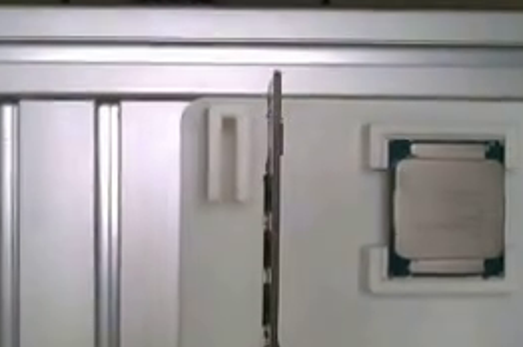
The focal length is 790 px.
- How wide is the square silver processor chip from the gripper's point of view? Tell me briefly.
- Looks like 4.2 centimeters.
